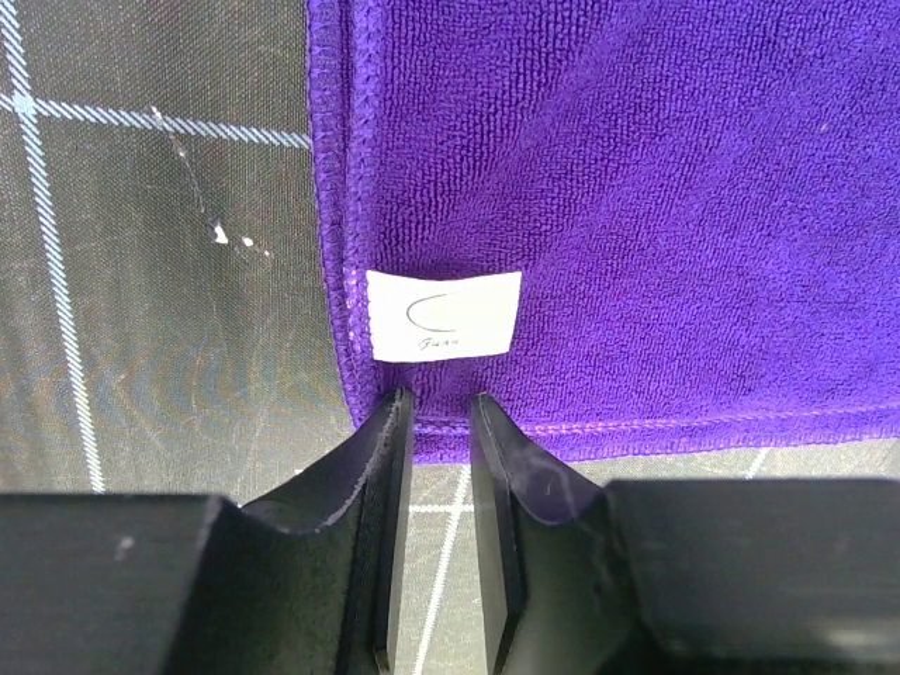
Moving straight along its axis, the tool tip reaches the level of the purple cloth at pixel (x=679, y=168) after 3.0 centimetres.
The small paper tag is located 2.7 centimetres from the end effector's fingertips.
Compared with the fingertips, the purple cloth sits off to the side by 5.7 centimetres right.
